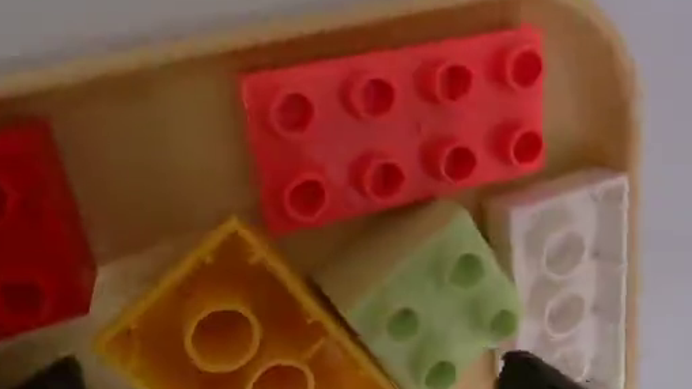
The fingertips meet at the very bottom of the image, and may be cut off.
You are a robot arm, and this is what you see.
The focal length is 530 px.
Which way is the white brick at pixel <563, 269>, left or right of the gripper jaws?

right

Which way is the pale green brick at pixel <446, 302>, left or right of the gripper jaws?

right

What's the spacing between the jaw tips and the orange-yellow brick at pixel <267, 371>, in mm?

8 millimetres

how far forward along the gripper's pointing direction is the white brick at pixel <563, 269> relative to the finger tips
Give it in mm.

34 millimetres

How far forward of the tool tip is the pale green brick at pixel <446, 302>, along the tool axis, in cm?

1.8 centimetres

